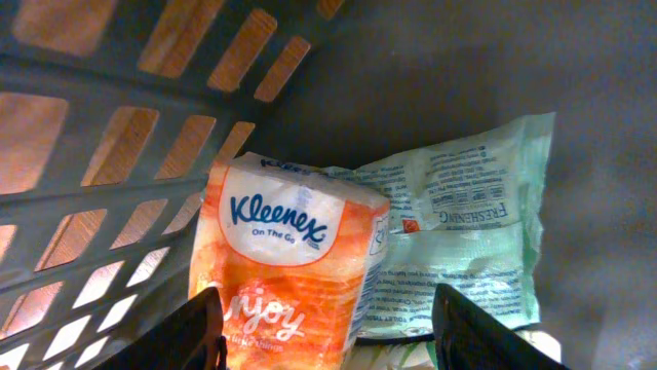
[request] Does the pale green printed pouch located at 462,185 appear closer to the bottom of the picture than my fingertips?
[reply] No.
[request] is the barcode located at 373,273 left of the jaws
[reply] no
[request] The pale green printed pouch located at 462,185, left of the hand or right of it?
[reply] That's right.
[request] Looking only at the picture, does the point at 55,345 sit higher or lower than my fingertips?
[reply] The point at 55,345 is lower in the picture.
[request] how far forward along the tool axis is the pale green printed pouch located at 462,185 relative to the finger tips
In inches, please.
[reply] The pale green printed pouch located at 462,185: 0.9 inches.
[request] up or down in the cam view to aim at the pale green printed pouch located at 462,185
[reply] The answer is up.
